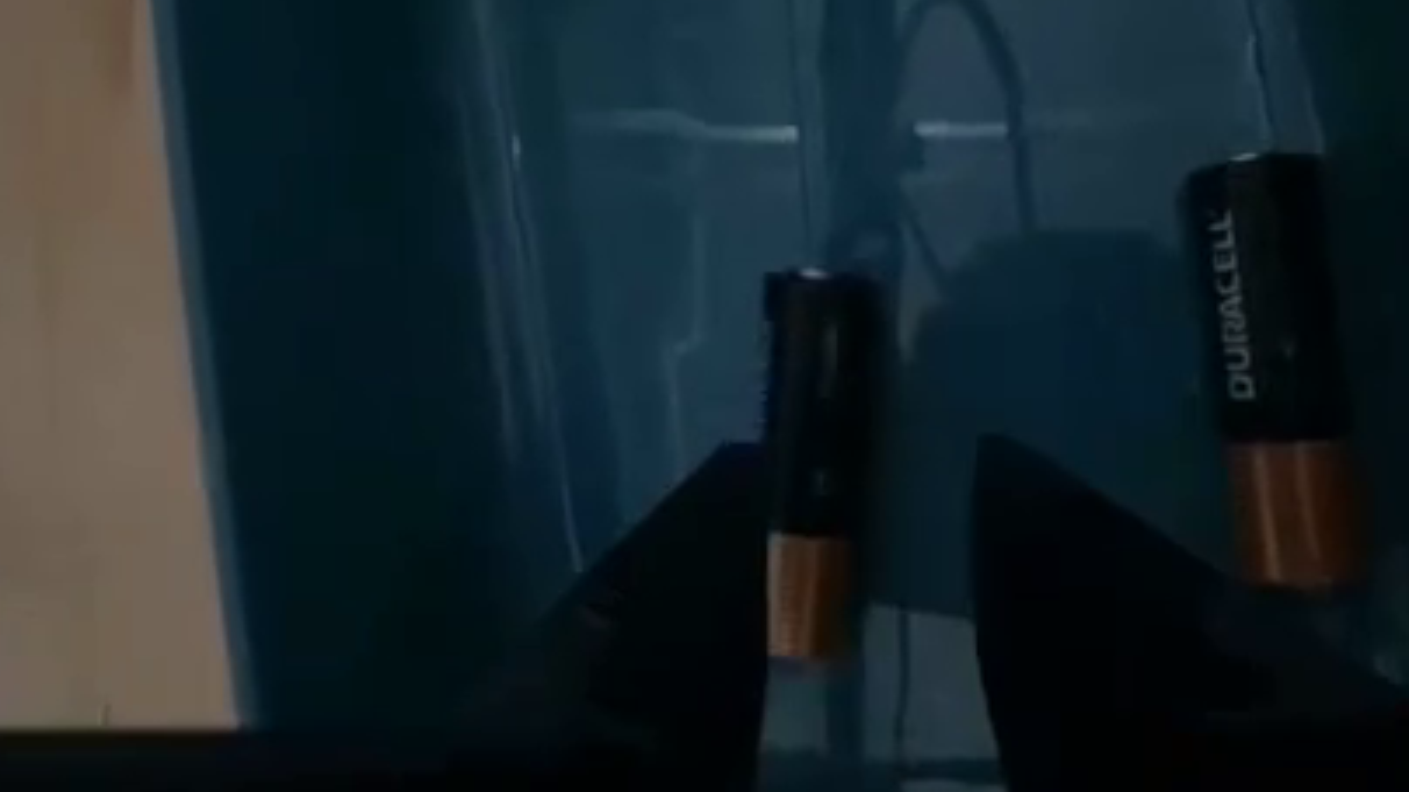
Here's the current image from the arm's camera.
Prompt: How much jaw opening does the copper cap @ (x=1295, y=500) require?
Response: approx. 0.013 meters

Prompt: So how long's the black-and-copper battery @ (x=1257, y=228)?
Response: approx. 0.050 meters

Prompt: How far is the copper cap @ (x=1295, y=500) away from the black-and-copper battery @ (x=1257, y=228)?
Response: approx. 0.032 meters

